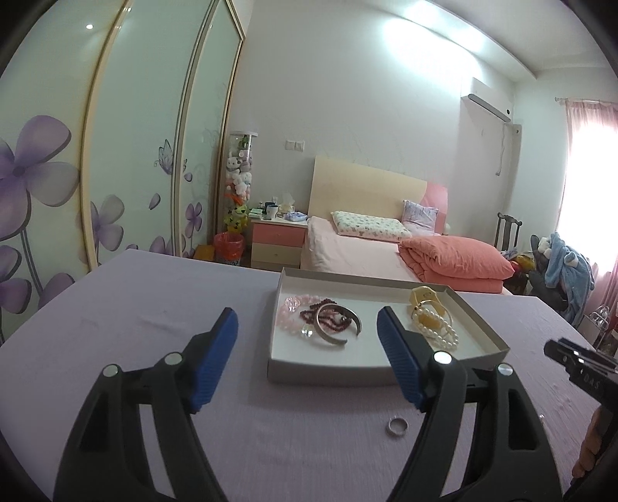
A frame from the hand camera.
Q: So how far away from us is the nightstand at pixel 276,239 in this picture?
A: about 1.97 m
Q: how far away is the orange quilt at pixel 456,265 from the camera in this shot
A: about 1.12 m
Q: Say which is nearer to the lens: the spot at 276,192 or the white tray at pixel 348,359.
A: the white tray at pixel 348,359
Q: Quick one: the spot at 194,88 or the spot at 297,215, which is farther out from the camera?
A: the spot at 297,215
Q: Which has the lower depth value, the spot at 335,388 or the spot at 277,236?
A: the spot at 335,388
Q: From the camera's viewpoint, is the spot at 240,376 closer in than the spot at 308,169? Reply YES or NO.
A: YES
